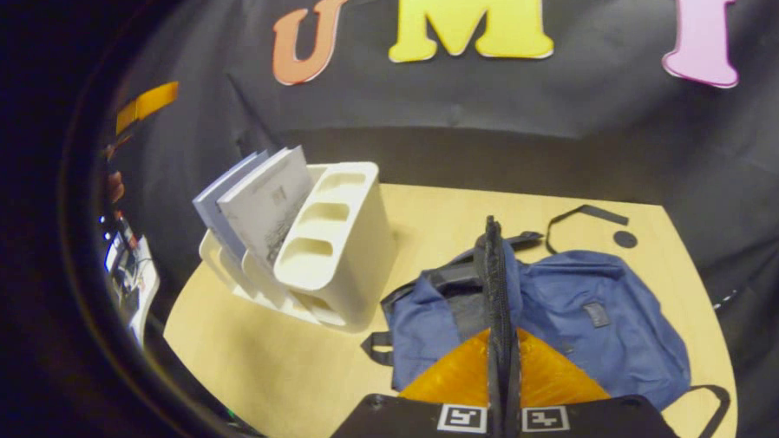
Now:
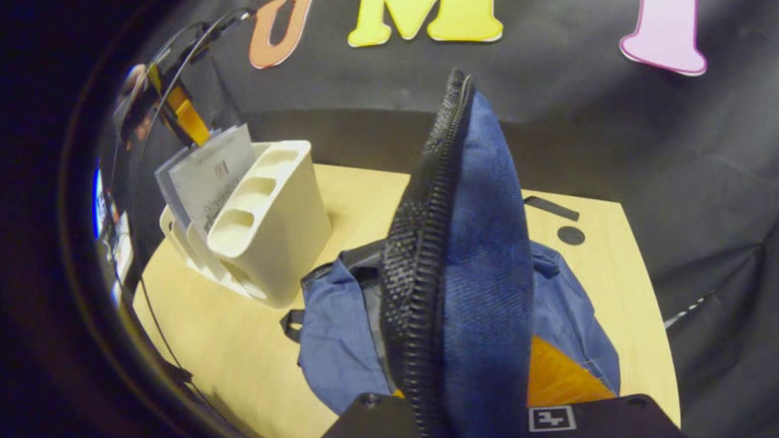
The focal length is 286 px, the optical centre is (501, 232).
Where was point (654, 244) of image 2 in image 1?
[695, 242]
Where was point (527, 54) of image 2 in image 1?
[578, 70]
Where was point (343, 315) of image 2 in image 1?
[434, 334]
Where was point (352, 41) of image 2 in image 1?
[394, 56]
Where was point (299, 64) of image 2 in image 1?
[335, 80]
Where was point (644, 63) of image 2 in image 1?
[685, 78]
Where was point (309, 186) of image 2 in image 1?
[377, 208]
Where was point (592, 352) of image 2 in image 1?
[664, 340]
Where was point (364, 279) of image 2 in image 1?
[450, 296]
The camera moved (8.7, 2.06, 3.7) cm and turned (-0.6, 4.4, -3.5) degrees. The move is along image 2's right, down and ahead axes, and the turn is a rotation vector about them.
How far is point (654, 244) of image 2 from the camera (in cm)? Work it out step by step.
Match in image 1: (695, 242)
Lens distortion: too large to triangulate
Estimated depth ≈ 68.0 cm
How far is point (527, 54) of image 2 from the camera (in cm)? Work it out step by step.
Match in image 1: (578, 70)
Lens distortion: too large to triangulate
Estimated depth ≈ 44.3 cm
